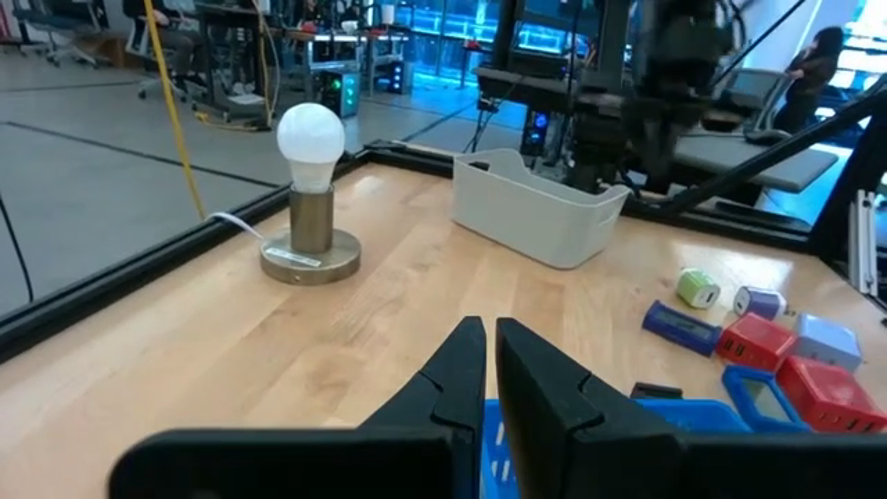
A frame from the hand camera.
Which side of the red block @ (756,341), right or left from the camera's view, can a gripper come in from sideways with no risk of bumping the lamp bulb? Right
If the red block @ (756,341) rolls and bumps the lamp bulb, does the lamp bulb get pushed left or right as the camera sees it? Left
